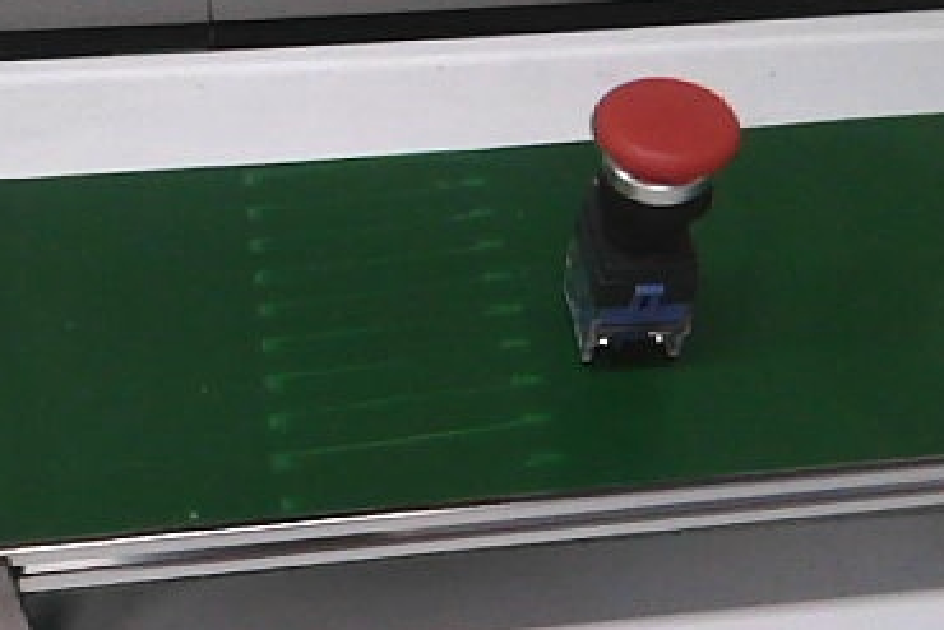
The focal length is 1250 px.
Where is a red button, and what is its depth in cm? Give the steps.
Location: (662, 128)
Edges: (595, 132), (738, 132)
Span in the image = 738 - 595 = 143 px
Physical span ≈ 3.5 cm
Depth = focal length * physical span / span in the image = 1250 * 3.5 / 143 = 30.6 cm
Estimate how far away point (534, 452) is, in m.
0.346
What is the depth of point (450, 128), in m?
0.544
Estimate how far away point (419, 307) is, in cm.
38.0
